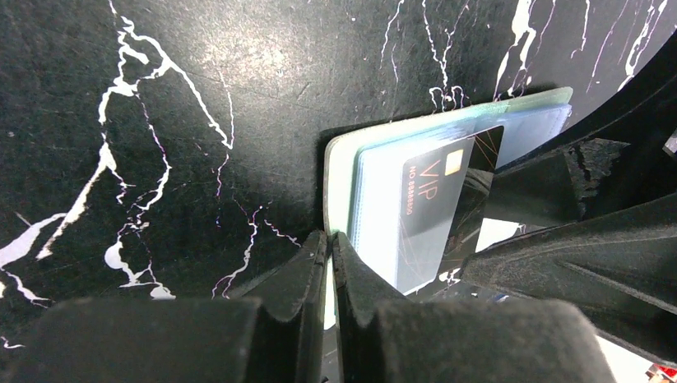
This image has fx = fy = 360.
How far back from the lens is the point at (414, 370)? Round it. About 3 cm
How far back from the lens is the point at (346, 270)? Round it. About 10 cm
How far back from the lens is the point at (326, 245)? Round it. About 13 cm
